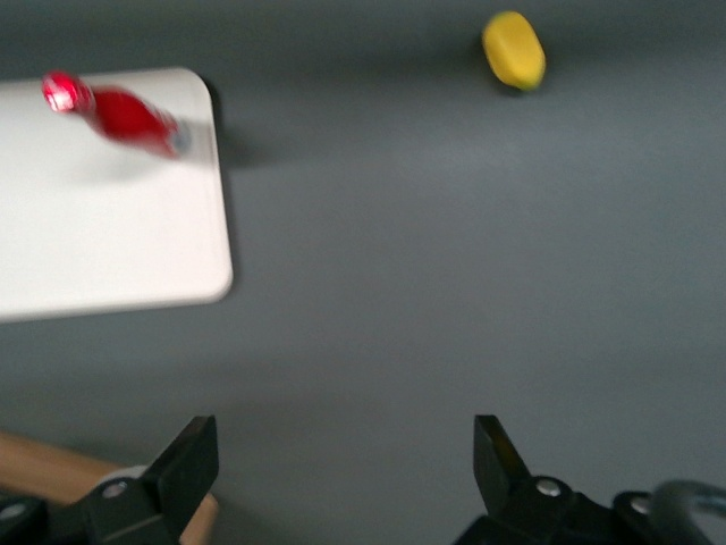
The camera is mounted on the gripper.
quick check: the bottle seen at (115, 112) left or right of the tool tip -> Left
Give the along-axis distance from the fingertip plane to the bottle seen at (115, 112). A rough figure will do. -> 10in
